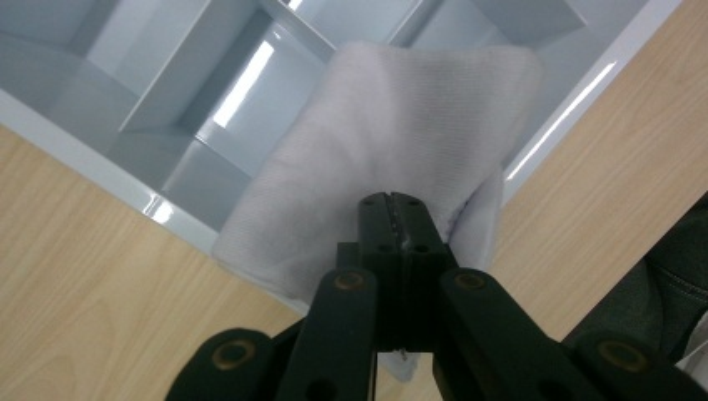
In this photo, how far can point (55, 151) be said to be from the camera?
4.33 inches

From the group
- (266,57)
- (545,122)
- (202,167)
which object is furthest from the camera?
(266,57)

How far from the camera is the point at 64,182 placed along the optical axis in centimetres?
19.0

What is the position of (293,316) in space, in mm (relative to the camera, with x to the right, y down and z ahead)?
(-38, 71, 222)

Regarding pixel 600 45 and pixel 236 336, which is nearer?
pixel 236 336

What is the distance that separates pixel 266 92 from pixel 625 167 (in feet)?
0.72

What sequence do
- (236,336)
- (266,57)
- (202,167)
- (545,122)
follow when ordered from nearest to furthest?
(236,336) → (545,122) → (202,167) → (266,57)

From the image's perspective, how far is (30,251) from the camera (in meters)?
0.20

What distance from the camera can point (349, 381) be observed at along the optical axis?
1.92 inches

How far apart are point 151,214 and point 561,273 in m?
0.24

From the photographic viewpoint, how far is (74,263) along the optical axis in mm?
200

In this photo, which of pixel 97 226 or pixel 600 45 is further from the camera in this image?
pixel 97 226

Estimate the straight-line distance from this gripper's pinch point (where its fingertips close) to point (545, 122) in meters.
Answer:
0.07

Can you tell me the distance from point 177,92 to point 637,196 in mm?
269

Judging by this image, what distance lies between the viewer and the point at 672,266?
0.33 meters

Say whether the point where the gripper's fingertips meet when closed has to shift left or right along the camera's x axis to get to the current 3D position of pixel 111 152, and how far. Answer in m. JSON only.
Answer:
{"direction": "left", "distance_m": 0.089}

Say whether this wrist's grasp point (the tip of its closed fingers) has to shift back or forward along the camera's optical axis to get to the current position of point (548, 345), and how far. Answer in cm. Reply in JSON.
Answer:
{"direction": "back", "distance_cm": 5.9}

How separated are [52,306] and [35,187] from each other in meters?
0.07

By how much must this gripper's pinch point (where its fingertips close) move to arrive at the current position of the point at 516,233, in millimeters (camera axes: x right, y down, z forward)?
(91, 13, 111)

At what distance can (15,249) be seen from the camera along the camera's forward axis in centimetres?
19.5

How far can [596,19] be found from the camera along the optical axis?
140 mm

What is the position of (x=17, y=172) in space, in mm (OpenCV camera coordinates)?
(-174, -14, 186)

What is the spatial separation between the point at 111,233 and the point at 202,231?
0.11 m

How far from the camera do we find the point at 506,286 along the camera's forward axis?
0.23 metres

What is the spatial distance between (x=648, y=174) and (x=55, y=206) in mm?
345

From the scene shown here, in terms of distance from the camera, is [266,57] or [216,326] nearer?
[266,57]

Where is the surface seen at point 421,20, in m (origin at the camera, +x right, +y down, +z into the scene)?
(0.035, -0.094, 0.189)
